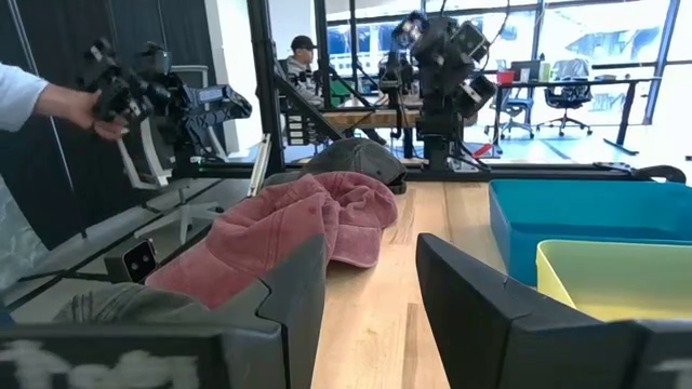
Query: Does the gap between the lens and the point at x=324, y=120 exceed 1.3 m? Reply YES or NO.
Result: NO.
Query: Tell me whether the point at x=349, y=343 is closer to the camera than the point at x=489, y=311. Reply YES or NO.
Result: NO.
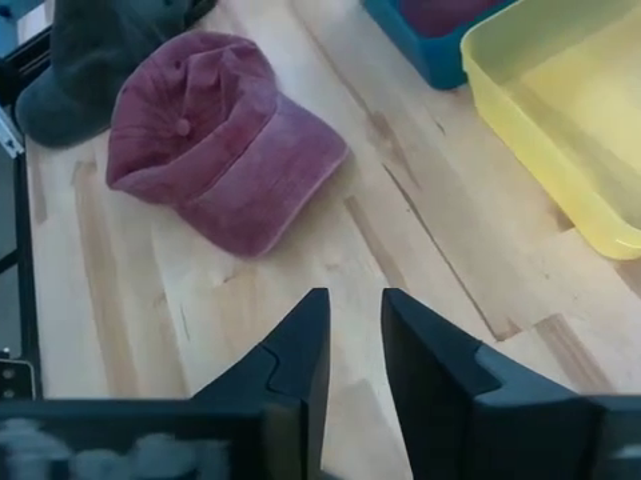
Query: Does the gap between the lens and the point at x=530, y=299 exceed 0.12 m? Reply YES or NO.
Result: YES.
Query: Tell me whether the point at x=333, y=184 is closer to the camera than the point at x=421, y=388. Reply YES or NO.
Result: NO.
